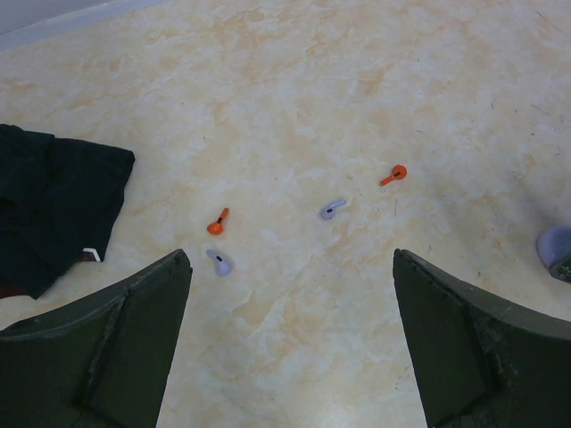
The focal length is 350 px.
1. Along the optical axis, what's the offset from pixel [186, 260] to pixel [268, 331]?
Options: 189 mm | 374 mm
189 mm
2. Along the optical axis, what's the offset from pixel [124, 308] to pixel [339, 283]?
Options: 259 mm | 169 mm
259 mm
3. Along the optical axis, what's the offset from pixel [500, 356] to pixel [240, 254]?
Options: 506 mm | 292 mm
292 mm
4. Find the real distance, not the image one, between pixel [339, 283] and pixel [177, 414].
Options: 191 mm | 61 mm | 108 mm | 338 mm
191 mm
5. Quick one: depth of pixel [177, 414]?
Options: 312 mm | 112 mm | 187 mm
312 mm
